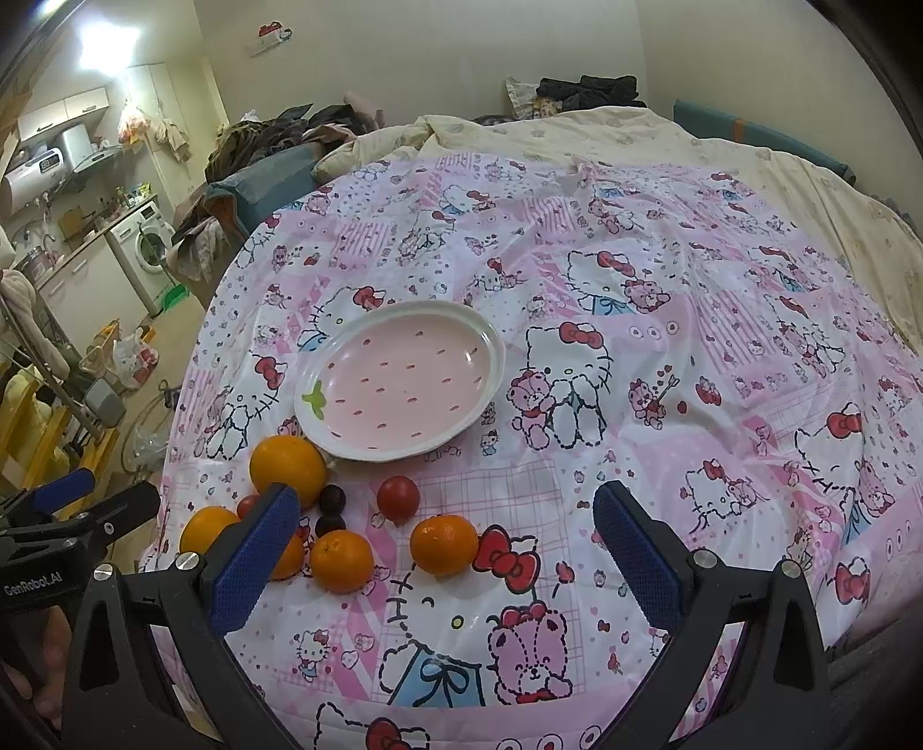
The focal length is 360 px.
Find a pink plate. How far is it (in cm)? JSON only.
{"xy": [398, 382], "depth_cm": 34.2}
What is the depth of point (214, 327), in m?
0.439
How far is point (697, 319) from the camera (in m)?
0.293
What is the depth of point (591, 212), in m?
0.462
